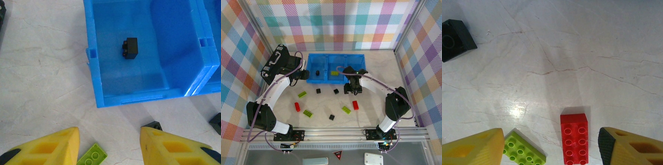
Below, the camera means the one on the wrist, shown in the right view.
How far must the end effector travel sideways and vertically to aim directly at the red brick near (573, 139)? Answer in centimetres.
right by 2.8 / down by 6.8
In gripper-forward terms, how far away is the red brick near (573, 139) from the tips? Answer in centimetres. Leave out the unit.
5.8
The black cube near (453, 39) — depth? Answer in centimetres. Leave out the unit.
14.2
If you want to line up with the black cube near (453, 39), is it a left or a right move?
left
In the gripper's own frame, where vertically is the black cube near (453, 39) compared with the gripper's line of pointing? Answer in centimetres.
up by 4.6
